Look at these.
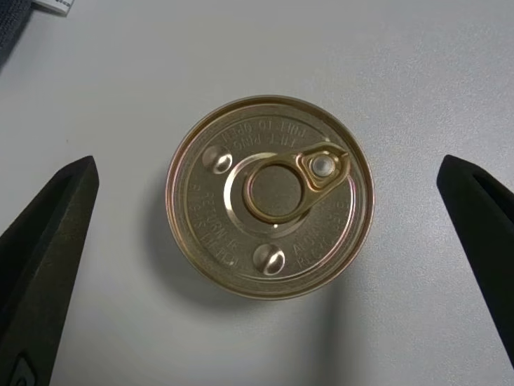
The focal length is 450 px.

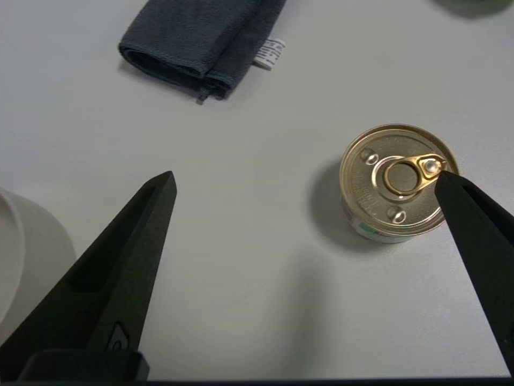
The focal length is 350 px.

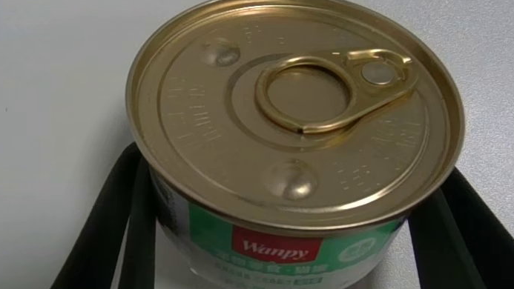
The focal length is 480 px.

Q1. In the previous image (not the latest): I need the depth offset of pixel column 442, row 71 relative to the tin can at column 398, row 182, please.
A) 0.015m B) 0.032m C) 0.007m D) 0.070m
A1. D

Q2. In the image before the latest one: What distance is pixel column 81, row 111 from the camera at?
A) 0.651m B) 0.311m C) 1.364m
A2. B

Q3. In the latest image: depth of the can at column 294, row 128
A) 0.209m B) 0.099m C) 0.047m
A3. B

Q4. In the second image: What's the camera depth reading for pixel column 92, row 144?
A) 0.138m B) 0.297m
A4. B

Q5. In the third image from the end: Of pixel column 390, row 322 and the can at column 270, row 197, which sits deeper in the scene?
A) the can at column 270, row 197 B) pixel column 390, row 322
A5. B

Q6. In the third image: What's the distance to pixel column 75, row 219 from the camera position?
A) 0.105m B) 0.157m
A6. B

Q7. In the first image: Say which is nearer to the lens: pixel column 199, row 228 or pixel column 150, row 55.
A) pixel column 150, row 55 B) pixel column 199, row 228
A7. B

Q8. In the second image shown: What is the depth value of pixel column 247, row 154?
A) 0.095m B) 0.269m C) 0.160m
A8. B

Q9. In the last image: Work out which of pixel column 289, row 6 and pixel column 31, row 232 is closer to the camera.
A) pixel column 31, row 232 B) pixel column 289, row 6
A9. B

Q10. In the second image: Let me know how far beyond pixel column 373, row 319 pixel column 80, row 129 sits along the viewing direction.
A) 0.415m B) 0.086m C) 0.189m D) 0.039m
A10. B

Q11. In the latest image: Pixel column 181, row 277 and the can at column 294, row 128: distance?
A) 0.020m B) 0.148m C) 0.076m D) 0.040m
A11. C

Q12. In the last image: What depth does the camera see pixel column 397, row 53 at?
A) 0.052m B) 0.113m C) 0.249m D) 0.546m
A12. B

